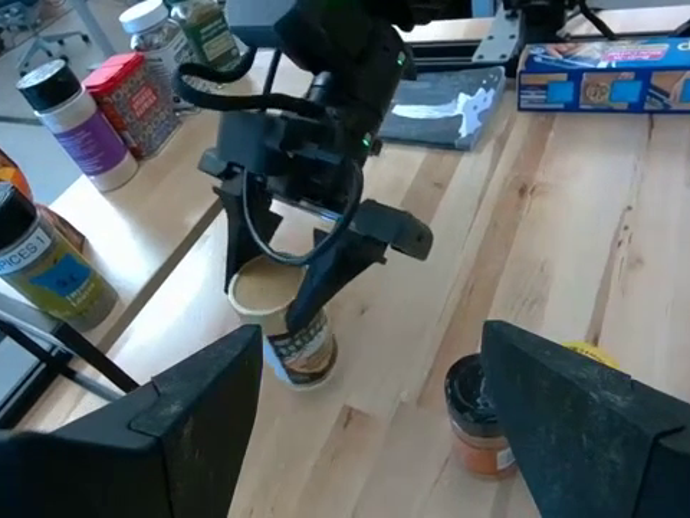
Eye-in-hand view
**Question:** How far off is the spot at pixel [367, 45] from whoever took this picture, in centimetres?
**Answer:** 29.0 centimetres.

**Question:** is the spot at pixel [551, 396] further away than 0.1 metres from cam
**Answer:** No.

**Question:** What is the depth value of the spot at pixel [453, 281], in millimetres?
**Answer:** 451 millimetres.

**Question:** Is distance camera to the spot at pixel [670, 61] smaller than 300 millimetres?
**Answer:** No.

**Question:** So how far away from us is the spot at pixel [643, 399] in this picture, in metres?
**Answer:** 0.068 metres.

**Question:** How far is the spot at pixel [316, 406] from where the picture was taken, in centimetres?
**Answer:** 40.1 centimetres.

